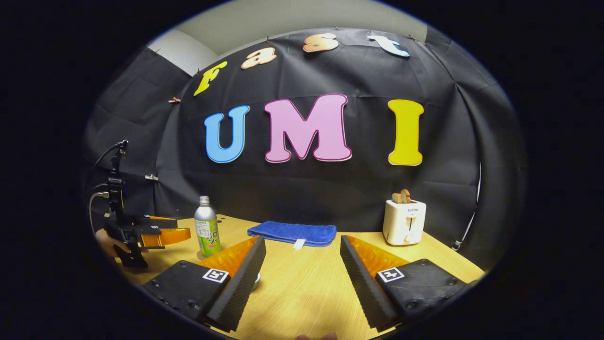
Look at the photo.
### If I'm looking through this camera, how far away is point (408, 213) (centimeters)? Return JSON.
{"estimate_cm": 37.0}

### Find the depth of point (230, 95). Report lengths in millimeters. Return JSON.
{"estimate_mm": 810}

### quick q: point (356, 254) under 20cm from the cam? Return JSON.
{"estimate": true}

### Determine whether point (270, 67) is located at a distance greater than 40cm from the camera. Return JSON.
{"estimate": true}

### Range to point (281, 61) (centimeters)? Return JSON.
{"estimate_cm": 71.6}

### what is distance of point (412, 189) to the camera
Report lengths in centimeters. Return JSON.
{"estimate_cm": 50.6}

